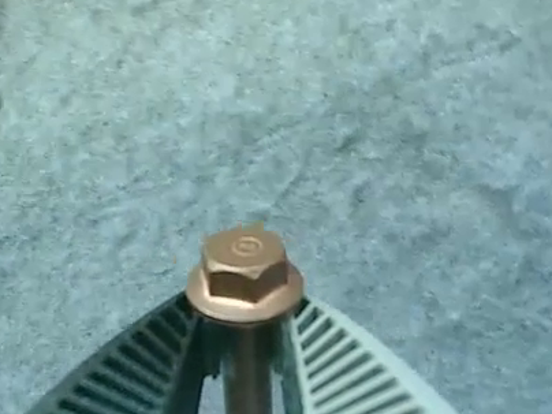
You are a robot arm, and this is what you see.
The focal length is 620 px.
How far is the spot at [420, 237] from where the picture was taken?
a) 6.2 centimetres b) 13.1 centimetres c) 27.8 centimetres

c

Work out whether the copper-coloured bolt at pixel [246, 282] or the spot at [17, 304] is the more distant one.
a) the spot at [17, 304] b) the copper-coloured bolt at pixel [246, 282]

a

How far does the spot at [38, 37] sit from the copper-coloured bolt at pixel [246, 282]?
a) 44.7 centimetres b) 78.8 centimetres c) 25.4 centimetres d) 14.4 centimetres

c

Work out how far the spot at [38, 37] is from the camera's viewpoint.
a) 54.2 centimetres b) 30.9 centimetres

b

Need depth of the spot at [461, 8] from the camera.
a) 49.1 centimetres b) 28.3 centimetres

b

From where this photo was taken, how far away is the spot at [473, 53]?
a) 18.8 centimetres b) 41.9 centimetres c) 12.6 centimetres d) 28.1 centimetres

d

